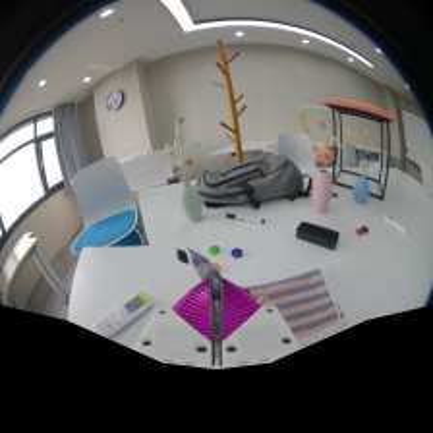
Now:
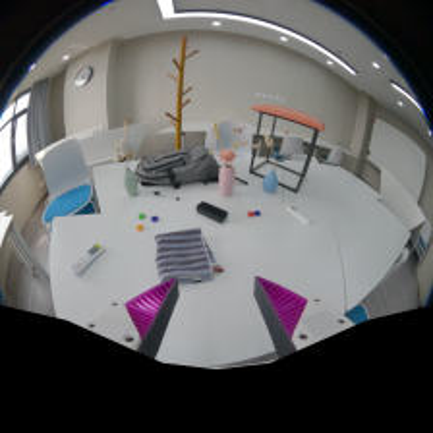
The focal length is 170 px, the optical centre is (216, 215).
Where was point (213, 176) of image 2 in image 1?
[300, 190]
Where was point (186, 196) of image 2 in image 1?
[272, 217]
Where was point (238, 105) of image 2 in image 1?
[286, 118]
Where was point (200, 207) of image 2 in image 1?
[300, 230]
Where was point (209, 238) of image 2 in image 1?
[327, 278]
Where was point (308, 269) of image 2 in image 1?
out of view
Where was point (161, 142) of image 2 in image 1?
[213, 166]
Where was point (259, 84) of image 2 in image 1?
[300, 93]
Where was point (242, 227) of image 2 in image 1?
[357, 251]
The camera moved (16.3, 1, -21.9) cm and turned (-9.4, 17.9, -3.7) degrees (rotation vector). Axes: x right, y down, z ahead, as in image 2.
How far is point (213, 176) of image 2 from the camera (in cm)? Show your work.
Match in image 1: (300, 190)
Lens distortion: too large to triangulate
Estimated depth ≈ 92.6 cm
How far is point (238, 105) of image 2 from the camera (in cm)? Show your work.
Match in image 1: (286, 118)
Lens distortion: too large to triangulate
Estimated depth ≈ 243.8 cm
